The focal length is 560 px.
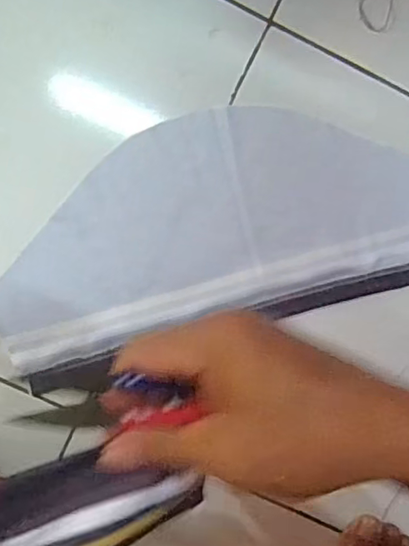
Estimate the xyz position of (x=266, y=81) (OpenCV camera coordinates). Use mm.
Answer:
(59, -181, 532)

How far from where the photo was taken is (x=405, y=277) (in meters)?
0.538

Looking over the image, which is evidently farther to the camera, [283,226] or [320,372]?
[283,226]

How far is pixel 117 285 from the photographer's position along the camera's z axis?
50.0 centimetres

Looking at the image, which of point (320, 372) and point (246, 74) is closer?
point (320, 372)

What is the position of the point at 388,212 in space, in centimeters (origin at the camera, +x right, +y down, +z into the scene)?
(17.4, -5.7, 53.4)

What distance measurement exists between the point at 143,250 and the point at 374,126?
256 millimetres

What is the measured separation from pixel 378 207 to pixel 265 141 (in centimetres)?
12.4

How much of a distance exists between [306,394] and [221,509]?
0.369 meters

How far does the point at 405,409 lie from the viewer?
0.720ft

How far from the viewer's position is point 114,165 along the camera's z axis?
50.8 centimetres

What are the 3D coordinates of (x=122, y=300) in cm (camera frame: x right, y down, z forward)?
(-7.3, 2.5, 50.0)

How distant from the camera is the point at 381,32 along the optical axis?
0.555 meters

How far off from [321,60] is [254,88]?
0.075 m

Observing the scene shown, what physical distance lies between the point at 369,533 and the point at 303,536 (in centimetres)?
5.9

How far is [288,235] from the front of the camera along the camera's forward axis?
525mm

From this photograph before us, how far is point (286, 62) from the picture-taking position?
53.6 centimetres

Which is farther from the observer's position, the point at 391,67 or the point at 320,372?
the point at 391,67

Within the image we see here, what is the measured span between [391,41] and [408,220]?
0.180 m

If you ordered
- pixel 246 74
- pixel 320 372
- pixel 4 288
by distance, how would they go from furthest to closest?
pixel 246 74 → pixel 4 288 → pixel 320 372

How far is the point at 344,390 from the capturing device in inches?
8.65

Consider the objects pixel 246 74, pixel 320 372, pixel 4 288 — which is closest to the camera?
pixel 320 372

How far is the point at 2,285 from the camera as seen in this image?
19.06 inches
